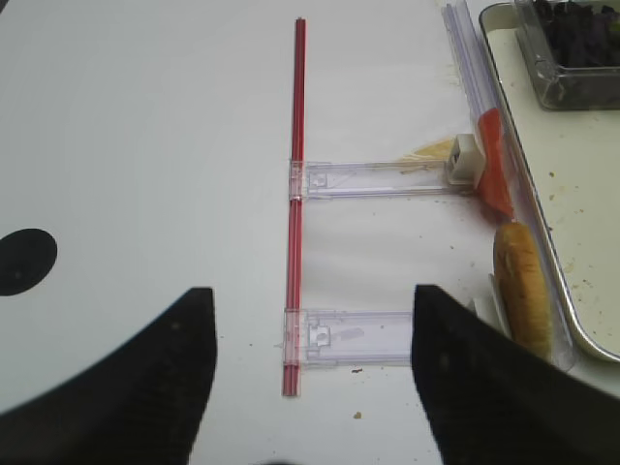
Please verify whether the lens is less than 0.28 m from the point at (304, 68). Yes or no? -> no
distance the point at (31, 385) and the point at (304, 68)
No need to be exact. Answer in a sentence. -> I'd say 0.36 m.
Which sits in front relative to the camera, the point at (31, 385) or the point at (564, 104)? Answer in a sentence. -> The point at (31, 385) is nearer the lens.
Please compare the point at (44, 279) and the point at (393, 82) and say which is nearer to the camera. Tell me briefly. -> Looks like the point at (44, 279).
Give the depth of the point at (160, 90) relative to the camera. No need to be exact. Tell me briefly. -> Depth: 0.48 m.
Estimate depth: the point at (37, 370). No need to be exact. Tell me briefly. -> Roughly 0.33 m.
